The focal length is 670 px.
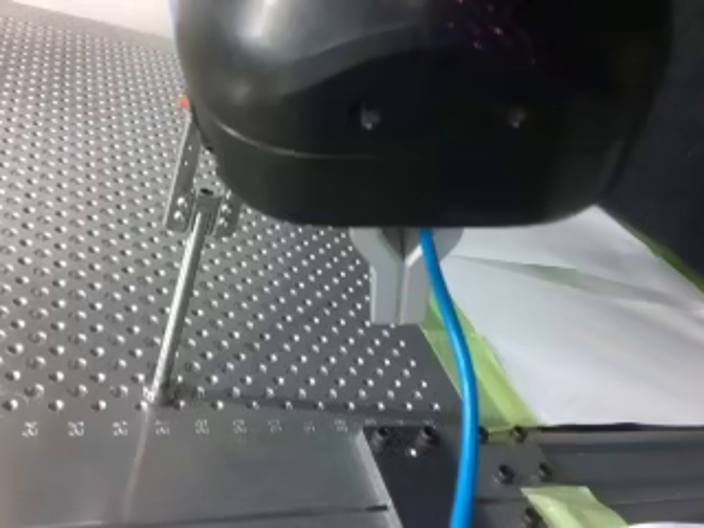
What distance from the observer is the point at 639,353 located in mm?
577

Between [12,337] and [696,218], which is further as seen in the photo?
[696,218]

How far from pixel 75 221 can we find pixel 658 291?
1.893 feet

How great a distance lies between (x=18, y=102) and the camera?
1.901ft

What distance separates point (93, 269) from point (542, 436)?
0.309 meters

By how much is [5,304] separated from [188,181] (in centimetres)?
16.1

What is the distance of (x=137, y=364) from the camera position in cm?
36.6

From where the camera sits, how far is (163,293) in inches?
16.84

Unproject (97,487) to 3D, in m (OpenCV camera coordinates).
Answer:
(-0.113, 0.099, 0.295)

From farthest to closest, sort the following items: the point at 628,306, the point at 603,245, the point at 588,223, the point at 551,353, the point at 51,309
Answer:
1. the point at 588,223
2. the point at 603,245
3. the point at 628,306
4. the point at 551,353
5. the point at 51,309

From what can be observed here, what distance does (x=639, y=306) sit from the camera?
658 millimetres

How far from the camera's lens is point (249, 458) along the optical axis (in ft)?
1.100

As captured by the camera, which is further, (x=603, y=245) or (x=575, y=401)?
(x=603, y=245)

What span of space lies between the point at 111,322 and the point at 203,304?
6.2cm

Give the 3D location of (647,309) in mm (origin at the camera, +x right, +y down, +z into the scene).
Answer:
(292, 45, 663)

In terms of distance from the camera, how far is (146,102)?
67.0cm

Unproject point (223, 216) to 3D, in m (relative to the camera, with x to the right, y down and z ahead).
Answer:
(-0.058, -0.021, 0.299)

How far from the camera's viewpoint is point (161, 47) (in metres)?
0.829

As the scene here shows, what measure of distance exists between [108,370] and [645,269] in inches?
24.09

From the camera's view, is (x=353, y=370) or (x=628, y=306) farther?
(x=628, y=306)

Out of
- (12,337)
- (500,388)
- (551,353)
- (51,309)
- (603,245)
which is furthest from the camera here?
(603,245)

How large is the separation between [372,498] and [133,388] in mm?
138

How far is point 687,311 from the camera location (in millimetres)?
693
